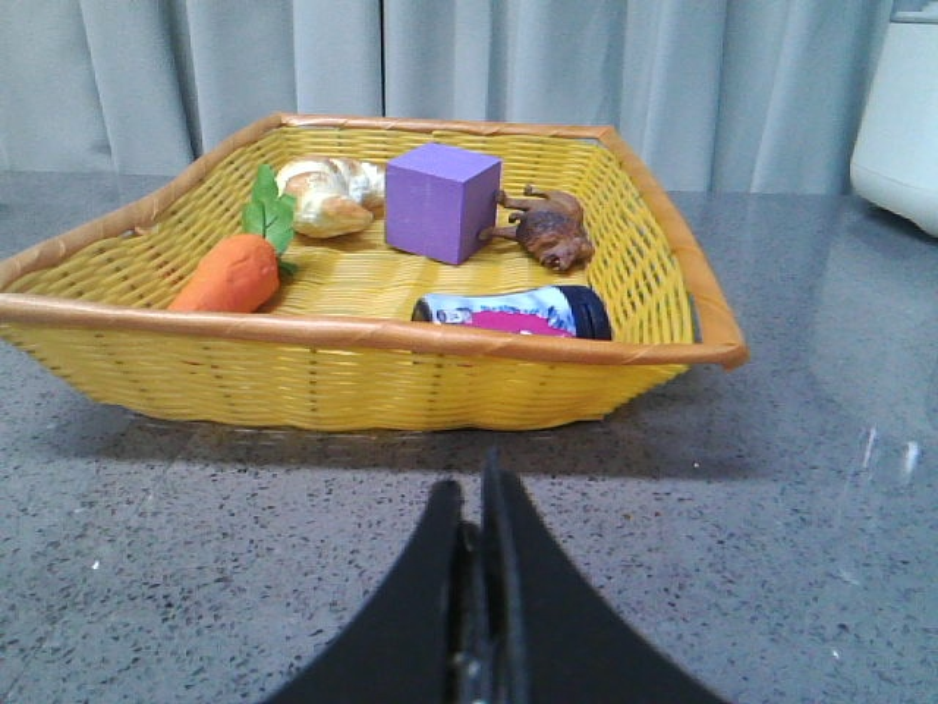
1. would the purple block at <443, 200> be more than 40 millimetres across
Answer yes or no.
Yes
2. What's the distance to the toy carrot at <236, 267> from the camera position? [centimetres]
Roughly 38.3 centimetres
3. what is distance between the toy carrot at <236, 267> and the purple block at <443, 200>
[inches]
Roughly 5.7 inches
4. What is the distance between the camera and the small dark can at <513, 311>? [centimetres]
Roughly 29.8 centimetres
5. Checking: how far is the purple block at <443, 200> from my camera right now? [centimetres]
Roughly 46.7 centimetres
